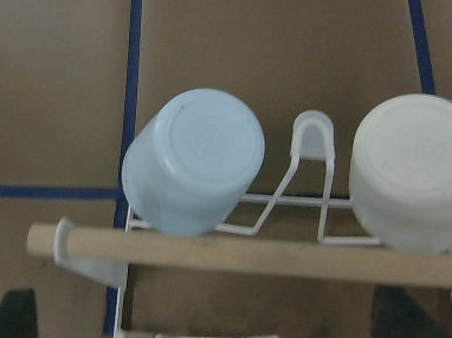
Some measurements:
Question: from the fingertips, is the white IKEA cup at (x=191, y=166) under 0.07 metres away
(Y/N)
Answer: N

